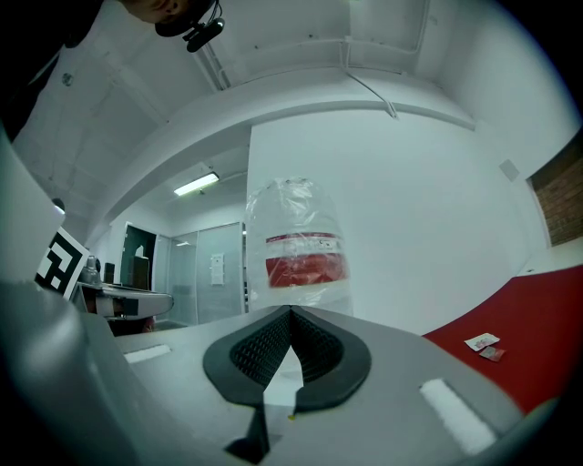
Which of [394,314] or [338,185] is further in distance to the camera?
[338,185]

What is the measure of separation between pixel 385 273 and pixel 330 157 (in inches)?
23.12

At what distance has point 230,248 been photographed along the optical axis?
9.042 ft

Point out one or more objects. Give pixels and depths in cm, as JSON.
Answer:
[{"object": "bottle", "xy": [296, 256], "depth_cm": 24.2}]

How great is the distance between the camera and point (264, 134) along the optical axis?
772 mm

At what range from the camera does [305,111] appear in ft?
2.52

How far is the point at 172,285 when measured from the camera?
2.75 meters

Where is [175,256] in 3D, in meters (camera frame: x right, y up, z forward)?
(-3.050, -0.578, 2.957)

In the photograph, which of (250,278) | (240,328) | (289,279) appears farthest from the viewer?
(250,278)

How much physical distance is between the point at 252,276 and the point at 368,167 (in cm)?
67.9

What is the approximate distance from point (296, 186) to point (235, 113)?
115.5 centimetres

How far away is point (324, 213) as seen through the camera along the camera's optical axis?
287mm

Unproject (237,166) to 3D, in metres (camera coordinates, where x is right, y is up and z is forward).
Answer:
(-1.034, 1.300, 2.363)

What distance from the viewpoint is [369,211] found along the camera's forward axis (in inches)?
20.34

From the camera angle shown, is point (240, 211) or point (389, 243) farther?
point (240, 211)

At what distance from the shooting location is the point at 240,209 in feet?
9.54

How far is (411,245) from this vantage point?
44.5cm

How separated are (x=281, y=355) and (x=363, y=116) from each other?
1.18 metres
